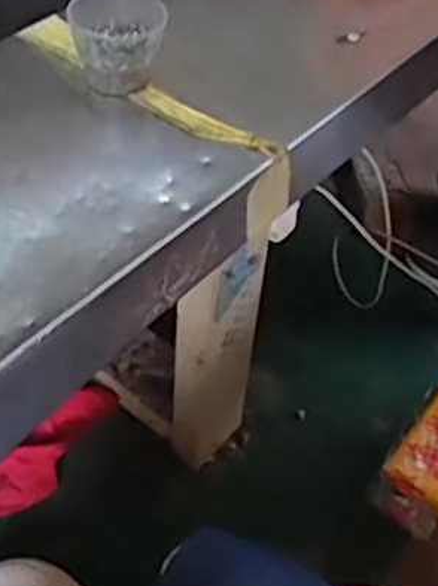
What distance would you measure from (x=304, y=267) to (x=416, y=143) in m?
0.503

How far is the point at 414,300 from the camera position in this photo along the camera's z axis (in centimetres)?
126.6

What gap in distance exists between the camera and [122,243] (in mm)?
459

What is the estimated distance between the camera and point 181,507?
3.856ft

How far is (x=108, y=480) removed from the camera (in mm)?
1145

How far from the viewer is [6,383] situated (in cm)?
40.7

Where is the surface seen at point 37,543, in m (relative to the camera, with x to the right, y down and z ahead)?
(-0.236, 0.325, 1.096)

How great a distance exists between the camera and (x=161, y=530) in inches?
45.40

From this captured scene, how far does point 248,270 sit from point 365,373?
1.585ft

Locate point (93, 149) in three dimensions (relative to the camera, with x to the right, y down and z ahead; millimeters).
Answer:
(-79, -90, 519)

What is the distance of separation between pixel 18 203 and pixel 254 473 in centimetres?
79.7

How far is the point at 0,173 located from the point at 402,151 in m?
1.271

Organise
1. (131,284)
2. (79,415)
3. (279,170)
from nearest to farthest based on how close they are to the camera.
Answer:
(131,284), (279,170), (79,415)

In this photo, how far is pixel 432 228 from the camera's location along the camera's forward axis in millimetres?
1379

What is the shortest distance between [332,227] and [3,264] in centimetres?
82.5

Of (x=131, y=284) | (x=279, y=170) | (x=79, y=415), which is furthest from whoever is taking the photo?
(x=79, y=415)

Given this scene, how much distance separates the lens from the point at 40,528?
110.1cm

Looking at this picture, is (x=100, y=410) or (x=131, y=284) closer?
(x=131, y=284)

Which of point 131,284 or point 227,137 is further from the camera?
point 227,137

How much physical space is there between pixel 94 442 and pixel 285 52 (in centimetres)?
64.4

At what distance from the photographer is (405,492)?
0.656 m

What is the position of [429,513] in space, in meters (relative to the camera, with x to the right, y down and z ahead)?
(0.163, 0.170, 0.659)
